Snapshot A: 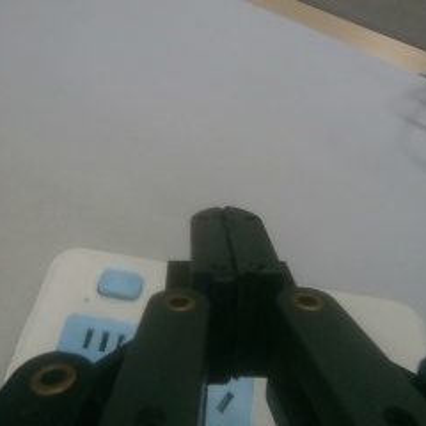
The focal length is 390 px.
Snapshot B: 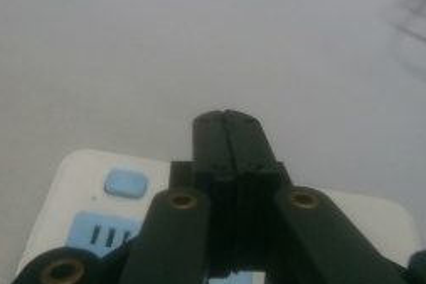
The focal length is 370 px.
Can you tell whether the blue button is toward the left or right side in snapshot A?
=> left
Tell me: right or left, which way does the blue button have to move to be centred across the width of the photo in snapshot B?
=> right
